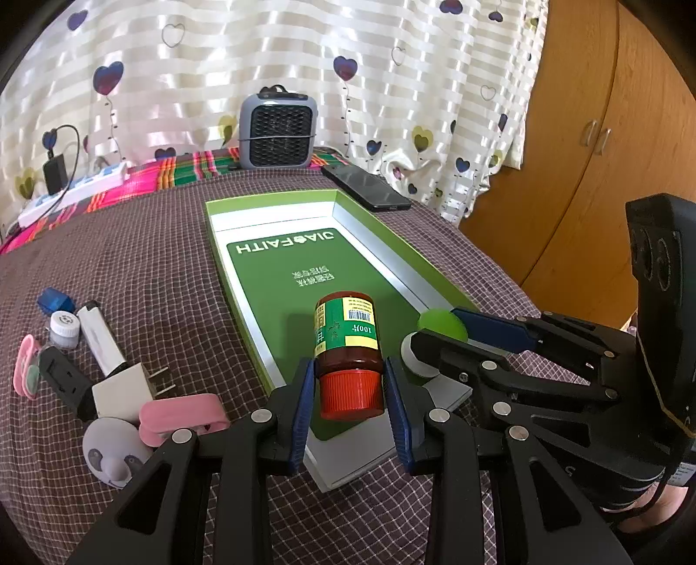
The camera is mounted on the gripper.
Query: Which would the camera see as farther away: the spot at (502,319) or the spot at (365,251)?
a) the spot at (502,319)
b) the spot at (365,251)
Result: b
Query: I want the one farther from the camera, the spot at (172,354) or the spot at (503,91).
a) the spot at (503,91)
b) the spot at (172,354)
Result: a
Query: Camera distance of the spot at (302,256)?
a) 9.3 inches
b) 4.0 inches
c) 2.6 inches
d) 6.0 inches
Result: a
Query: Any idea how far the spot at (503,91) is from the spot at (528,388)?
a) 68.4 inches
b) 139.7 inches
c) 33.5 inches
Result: c
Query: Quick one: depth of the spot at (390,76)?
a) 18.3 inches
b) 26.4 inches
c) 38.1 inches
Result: a
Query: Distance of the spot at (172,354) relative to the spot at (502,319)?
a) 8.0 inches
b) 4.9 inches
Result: a
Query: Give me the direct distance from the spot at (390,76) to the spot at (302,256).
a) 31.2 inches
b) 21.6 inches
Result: b
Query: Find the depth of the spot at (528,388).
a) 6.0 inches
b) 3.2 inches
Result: b
